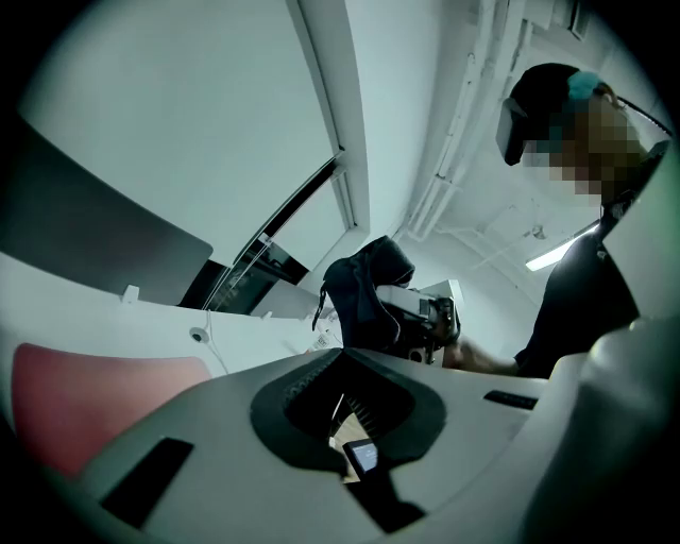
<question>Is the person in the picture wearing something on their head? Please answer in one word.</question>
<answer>Yes</answer>
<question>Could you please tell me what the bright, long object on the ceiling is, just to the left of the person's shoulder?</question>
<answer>A ceiling light</answer>
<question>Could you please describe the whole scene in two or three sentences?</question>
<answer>This is a wide, fisheye view of a white indoor room with pipes running along the ceiling. A person in dark clothing and a dark cap stands on the right, near a black bag and a grey and black device. Part of the gripper fills the foreground, and a red rounded panel, possibly a chair back, is at the lower left.</answer>
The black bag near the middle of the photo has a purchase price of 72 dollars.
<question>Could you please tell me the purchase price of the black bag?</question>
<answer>The purchase price of the black bag is 72 dollars.</answer>
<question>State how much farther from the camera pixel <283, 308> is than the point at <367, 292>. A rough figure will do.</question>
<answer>It's 74 centimetres deeper.</answer>
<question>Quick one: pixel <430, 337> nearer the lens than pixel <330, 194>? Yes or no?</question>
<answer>yes</answer>
